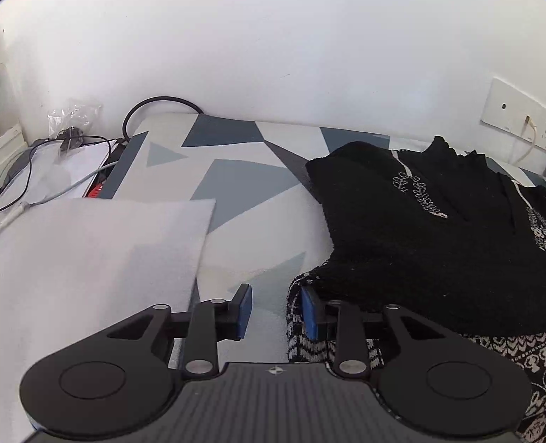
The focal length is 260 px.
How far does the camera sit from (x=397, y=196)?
0.668ft

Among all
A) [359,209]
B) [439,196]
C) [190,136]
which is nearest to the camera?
[359,209]

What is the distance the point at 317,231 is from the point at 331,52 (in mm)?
254

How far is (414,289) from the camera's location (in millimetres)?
140

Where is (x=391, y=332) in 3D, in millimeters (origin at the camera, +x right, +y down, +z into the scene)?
(39, 37, 76)

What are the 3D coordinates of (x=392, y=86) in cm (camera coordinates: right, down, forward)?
(17.4, -19.9, 32.0)

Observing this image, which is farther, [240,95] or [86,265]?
[240,95]

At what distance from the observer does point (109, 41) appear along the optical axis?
268mm

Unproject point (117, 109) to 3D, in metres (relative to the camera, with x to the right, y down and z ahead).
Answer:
(-0.254, -0.185, 0.348)

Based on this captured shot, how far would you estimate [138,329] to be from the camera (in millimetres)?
79

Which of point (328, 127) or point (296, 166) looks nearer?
point (296, 166)

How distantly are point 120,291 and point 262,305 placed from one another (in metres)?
0.11

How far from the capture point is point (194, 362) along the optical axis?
0.202 ft

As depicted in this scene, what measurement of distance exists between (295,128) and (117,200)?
25.0cm

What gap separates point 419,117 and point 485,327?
0.34 meters

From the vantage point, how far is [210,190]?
254mm

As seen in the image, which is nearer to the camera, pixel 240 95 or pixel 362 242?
pixel 362 242

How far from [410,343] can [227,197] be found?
8.21 inches

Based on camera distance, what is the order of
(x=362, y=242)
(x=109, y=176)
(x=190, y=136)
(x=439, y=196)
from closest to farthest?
(x=362, y=242) < (x=439, y=196) < (x=109, y=176) < (x=190, y=136)

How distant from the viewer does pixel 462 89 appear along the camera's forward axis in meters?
0.30

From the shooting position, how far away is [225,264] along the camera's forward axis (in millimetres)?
191

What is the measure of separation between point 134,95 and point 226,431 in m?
0.43

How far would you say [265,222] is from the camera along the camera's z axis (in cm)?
22.2
